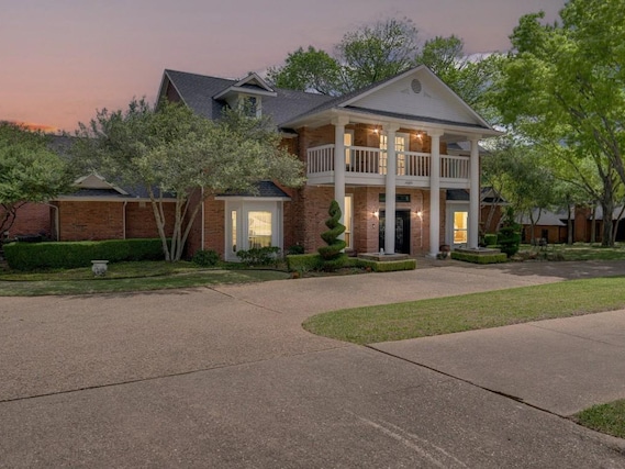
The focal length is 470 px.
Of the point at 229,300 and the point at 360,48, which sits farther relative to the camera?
the point at 360,48

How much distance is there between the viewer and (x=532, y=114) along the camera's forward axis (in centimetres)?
2623

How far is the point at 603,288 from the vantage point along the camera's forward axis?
42.8 ft

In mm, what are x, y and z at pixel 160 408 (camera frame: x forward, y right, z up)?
(4928, -1592, -1822)

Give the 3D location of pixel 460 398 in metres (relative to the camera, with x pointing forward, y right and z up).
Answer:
(5.27, 1.65, -1.83)

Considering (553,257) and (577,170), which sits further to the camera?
(577,170)

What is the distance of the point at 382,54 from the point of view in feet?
133

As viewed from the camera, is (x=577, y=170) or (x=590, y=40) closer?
(x=590, y=40)

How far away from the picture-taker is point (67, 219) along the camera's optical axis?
768 inches

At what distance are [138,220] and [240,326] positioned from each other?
14254 millimetres

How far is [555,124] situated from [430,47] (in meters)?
17.3

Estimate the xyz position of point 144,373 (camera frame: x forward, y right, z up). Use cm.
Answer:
(606, -217, -180)

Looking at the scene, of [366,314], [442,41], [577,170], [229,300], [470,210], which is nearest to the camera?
[366,314]

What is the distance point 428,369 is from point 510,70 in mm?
23404

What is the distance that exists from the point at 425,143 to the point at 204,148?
13.4 meters

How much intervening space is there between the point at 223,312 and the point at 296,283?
474cm

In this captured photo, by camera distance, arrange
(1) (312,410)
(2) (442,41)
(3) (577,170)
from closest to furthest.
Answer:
(1) (312,410), (3) (577,170), (2) (442,41)

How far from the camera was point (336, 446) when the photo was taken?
13.6 feet

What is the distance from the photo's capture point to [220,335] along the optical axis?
26.6 ft

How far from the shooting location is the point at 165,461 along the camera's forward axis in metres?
3.86

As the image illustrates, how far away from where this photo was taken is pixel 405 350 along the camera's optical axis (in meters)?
7.08

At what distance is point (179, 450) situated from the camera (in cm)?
403

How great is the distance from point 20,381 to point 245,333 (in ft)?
11.4
